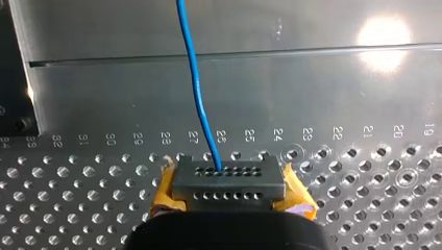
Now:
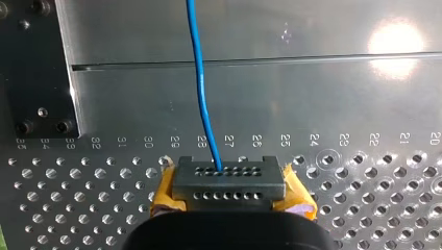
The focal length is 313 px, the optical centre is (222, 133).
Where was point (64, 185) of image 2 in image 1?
[26, 185]
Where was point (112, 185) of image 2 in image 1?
[76, 184]
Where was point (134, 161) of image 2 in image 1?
[97, 159]
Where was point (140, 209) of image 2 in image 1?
[105, 208]
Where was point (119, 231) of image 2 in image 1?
[85, 231]
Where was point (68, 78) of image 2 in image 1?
[25, 75]
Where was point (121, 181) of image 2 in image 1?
[85, 180]
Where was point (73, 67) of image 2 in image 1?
[30, 63]
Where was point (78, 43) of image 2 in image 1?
[34, 38]
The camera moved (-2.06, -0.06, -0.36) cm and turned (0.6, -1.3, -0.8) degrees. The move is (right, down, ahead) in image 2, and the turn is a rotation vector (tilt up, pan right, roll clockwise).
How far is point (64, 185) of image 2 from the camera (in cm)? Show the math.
Same point in image 1: (26, 185)
Lens distortion: small
Corrected for the turn = (26, 185) rotated by (-0.6, 1.3, 0.8) degrees = (35, 185)
Parallax in x = 35 − 64 = -29 px
Pixels from centre = 35 − 222 = -187 px
Depth = (focal length × move right − pixels from centre × move ahead) ÷ parallax = (313 × (-2.06) − (-187) × (-0.36)) ÷ (-29) = (-644.78 − 67.32) ÷ (-29) = -712.1 ÷ (-29) = 24.6 cm
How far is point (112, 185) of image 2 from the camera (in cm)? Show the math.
Same point in image 1: (76, 184)
Lens distortion: small
Corrected for the turn = (76, 184) rotated by (-0.6, 1.3, 0.8) degrees = (84, 185)
Parallax in x = 84 − 112 = -28 px
Pixels from centre = 84 − 222 = -138 px
Depth = (focal length × move right − pixels from centre × move ahead) ÷ parallax = (313 × (-2.06) − (-138) × (-0.36)) ÷ (-28) = (-644.78 − 49.68) ÷ (-28) = -694.46 ÷ (-28) = 24.8 cm
